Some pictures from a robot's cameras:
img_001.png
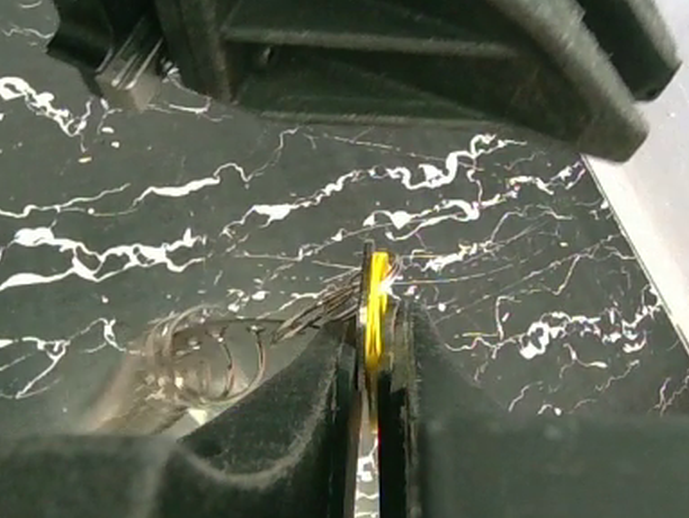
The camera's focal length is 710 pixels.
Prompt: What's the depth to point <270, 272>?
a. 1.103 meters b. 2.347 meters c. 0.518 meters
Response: c

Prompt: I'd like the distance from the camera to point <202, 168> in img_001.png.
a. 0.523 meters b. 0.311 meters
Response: a

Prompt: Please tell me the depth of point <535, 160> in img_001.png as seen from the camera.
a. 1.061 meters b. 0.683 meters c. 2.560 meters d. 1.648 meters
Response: b

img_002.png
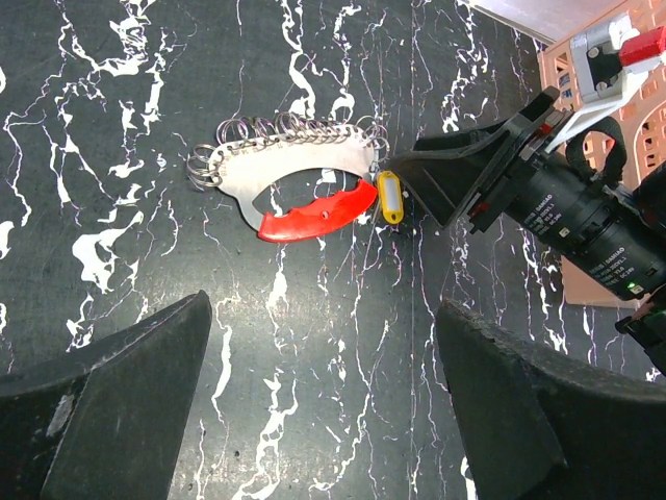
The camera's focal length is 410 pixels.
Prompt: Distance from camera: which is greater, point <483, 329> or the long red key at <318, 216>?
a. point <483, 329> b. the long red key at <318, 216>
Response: b

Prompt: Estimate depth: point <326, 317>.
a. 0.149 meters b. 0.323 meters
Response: b

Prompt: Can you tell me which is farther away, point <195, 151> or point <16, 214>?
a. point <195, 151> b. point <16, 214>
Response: a

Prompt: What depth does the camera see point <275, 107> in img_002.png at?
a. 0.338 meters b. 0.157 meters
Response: a

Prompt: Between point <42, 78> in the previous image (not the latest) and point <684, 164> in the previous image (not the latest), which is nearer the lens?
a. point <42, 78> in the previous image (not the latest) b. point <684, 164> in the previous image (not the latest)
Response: a

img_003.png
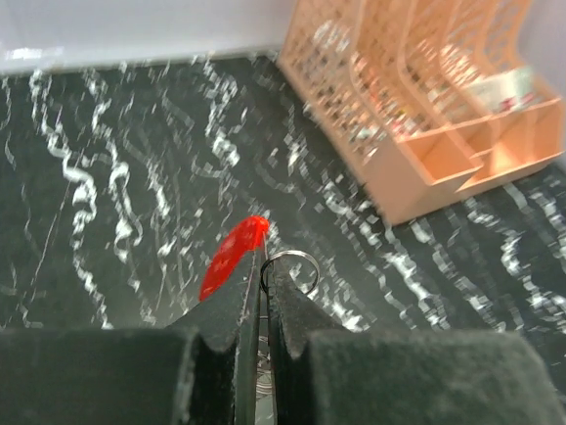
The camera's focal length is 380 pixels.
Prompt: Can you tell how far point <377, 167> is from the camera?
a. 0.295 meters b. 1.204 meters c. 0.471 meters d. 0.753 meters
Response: c

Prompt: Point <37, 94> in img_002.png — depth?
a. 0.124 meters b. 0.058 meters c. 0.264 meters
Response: c

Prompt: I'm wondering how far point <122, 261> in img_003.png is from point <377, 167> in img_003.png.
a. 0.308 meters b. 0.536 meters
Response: a

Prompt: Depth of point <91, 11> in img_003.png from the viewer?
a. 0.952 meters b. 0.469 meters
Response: b

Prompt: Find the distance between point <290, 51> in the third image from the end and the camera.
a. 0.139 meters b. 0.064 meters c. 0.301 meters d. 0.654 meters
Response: a

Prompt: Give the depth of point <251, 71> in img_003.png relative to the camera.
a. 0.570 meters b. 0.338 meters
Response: a

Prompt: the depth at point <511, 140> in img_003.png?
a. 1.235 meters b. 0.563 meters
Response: b

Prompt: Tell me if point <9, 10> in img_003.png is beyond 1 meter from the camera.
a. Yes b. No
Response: b

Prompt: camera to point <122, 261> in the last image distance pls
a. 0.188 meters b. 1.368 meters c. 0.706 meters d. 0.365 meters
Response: d

